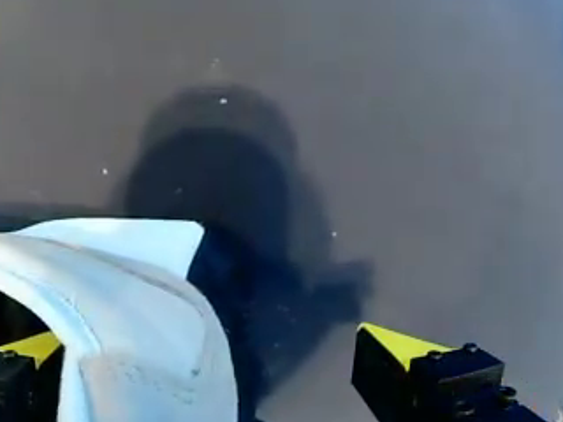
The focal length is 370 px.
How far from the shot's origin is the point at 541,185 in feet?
0.651

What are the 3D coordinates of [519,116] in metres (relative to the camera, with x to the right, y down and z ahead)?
(0.153, -0.055, 0.194)

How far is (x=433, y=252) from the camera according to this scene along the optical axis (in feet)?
0.588

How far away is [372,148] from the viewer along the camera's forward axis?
0.171m

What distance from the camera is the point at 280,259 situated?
162 millimetres

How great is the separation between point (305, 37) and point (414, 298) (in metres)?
0.138

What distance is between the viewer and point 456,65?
0.183 metres

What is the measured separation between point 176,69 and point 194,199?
0.193 ft

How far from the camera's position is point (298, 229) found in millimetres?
164

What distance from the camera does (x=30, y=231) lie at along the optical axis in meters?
0.132

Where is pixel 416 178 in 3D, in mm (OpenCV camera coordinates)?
(67, -15, 177)

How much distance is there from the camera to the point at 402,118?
0.175 meters

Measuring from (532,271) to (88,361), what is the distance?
0.242 metres

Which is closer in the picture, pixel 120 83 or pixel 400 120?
pixel 120 83

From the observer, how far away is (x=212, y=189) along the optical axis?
0.156m

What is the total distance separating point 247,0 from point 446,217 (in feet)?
0.480

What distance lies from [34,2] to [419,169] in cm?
21.3

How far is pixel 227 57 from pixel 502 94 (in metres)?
0.165

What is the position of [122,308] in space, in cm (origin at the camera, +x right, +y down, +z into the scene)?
(-3.3, 2.1, 7.1)
